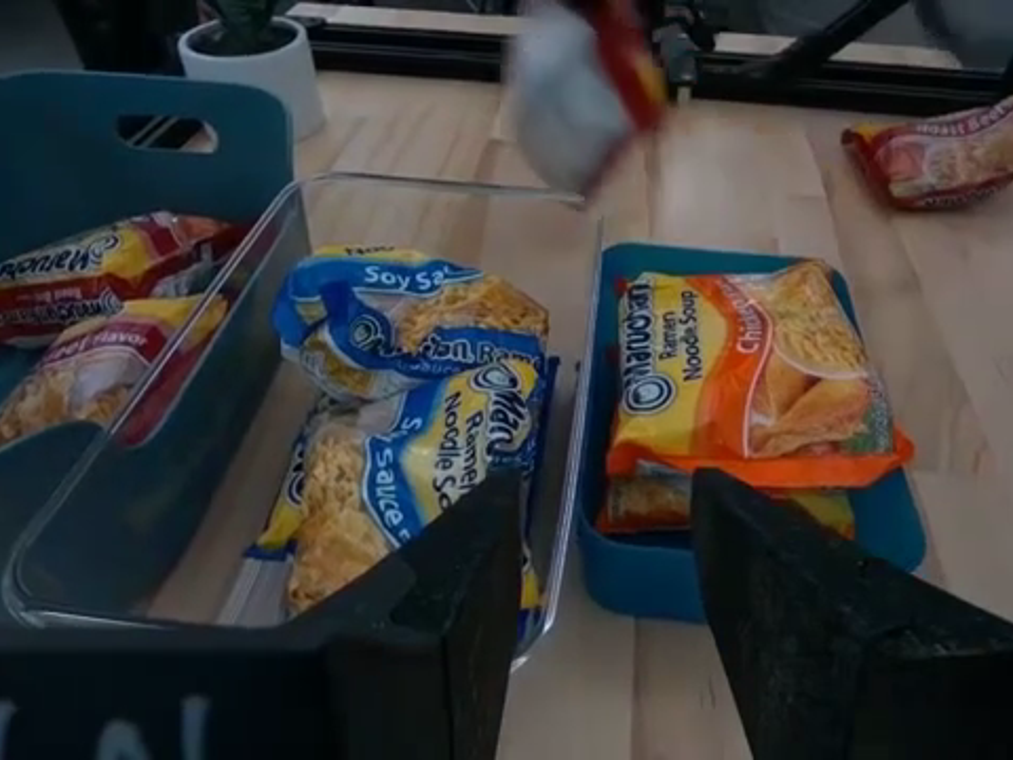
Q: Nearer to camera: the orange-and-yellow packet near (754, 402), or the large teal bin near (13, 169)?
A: orange-and-yellow packet
